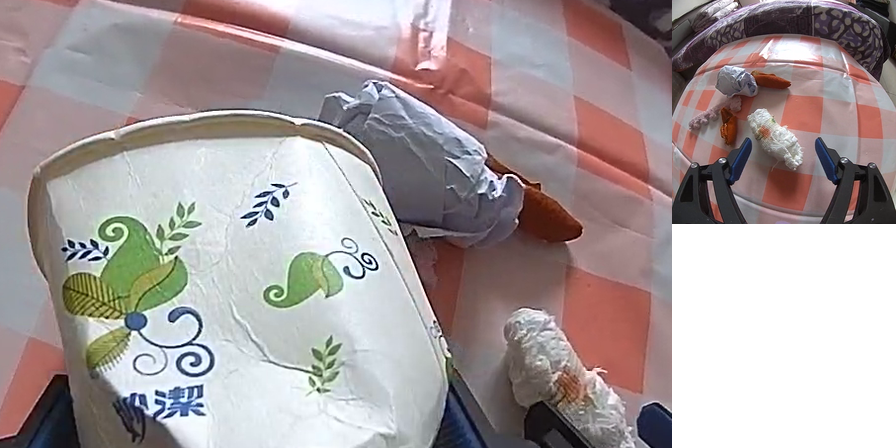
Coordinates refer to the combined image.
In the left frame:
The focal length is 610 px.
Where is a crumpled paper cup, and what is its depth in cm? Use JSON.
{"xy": [234, 319], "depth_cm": 10.0}
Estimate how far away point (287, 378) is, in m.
0.093
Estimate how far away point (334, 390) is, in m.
0.092
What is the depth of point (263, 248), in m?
0.108
